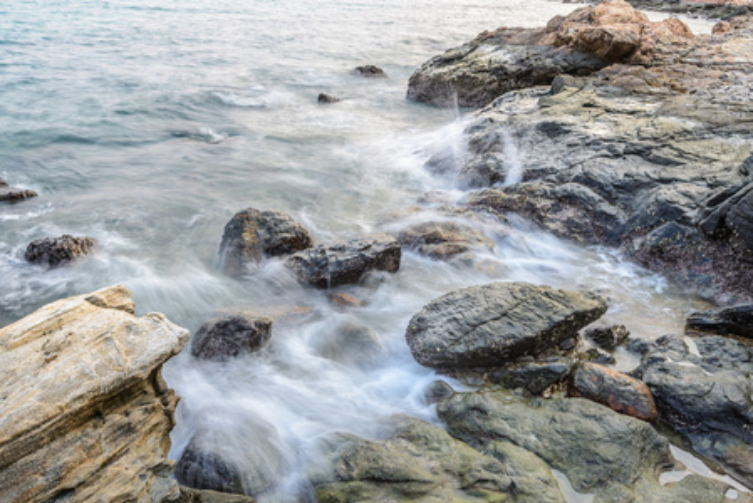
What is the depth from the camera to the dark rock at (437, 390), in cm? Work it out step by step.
Opposite edges: (424, 399), (451, 386)
True size parallel to the image plane ~ 25.8 cm
Size in pixels = sqrt((451 - 424)**2 + (399 - 386)**2) = 30 px
Focal length ~ 500 px
Depth = focal length * true size / size in pixels = 500 * 25.8 / 30 = 430.0 cm
